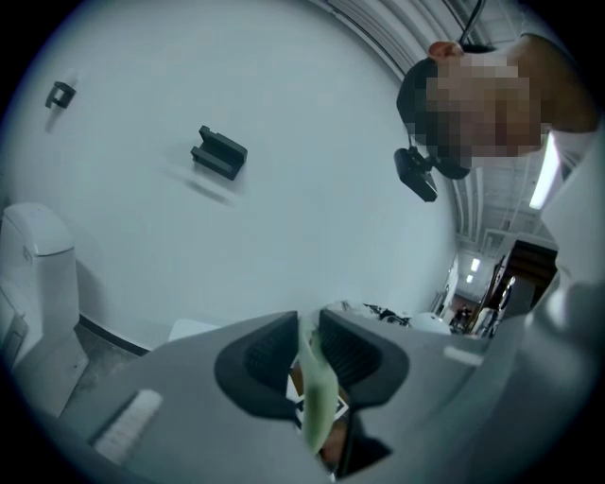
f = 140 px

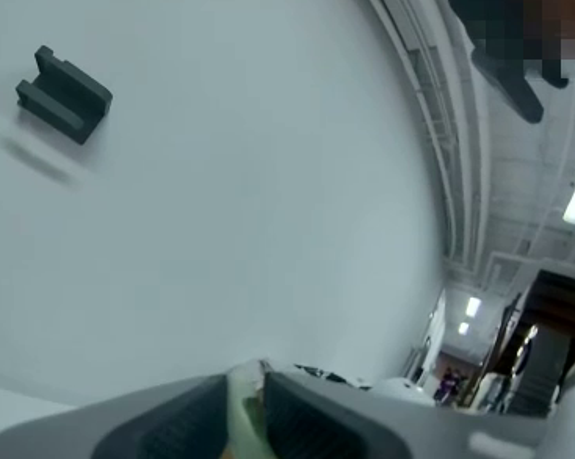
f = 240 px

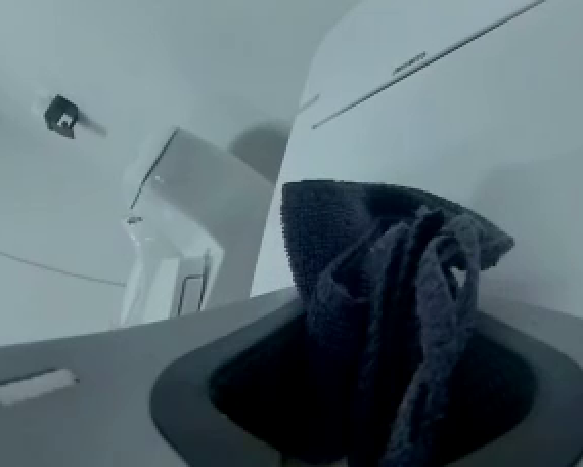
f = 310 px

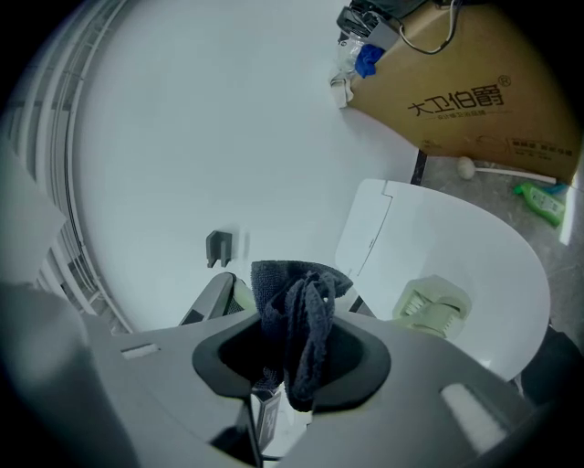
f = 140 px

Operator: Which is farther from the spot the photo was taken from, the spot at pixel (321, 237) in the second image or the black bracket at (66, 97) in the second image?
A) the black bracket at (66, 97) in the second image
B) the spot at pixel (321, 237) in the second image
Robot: B)
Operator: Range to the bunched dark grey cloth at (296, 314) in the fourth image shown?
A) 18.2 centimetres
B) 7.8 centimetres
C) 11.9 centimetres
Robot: B)
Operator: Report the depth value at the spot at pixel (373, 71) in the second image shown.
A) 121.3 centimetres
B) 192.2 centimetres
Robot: A)
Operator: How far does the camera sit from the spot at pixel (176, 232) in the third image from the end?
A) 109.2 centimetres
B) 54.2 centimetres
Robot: B)
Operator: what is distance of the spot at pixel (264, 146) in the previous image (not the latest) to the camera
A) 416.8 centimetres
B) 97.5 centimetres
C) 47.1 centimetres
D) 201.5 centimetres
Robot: B)
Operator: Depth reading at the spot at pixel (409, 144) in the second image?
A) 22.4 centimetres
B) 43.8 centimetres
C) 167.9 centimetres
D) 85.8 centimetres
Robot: C)
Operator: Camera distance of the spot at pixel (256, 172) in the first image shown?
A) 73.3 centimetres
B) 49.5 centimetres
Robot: B)
